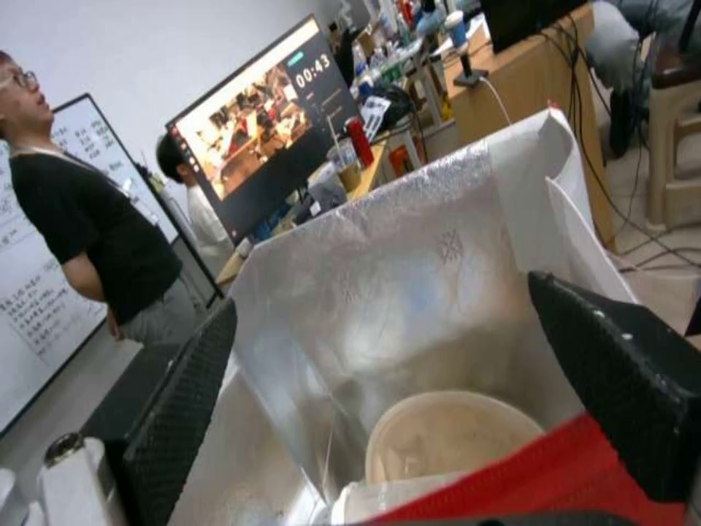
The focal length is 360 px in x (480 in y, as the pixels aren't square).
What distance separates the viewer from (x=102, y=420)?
0.074 m

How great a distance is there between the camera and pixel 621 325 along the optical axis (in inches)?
3.38

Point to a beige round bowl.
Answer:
(446, 438)

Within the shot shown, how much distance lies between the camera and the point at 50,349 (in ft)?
6.423

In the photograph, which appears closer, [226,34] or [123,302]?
[123,302]

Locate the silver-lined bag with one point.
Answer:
(409, 292)

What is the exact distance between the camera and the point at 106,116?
93.00 inches

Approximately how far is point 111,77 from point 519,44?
8.392ft

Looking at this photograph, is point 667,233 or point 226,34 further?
point 226,34

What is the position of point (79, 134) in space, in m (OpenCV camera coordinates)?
(-1.635, -0.607, 2.148)

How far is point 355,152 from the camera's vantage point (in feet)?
4.463

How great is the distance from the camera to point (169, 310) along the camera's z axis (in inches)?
54.02

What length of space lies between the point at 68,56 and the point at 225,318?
2.927 metres

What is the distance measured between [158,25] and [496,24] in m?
2.626

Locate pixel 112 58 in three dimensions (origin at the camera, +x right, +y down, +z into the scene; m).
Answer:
(-1.643, -1.087, 2.457)

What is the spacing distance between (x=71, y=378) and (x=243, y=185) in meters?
1.774

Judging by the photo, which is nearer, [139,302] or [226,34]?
[139,302]

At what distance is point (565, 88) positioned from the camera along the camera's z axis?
1199 mm

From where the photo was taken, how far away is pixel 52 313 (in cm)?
198.5
